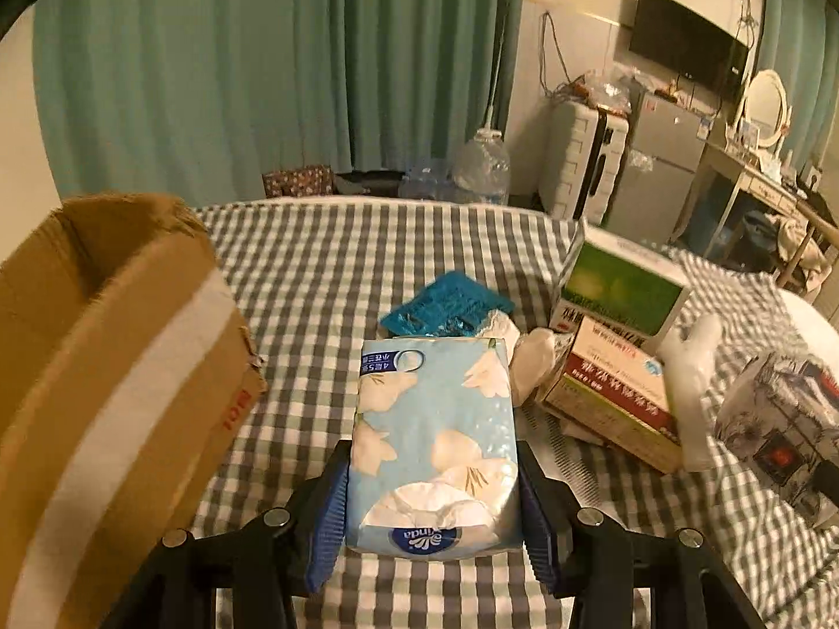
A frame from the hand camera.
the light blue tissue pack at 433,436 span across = 4.8cm
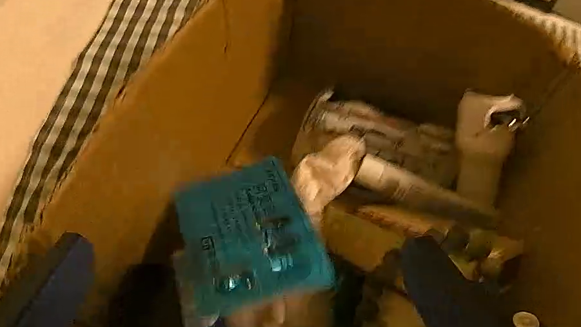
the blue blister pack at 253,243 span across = 6.7cm
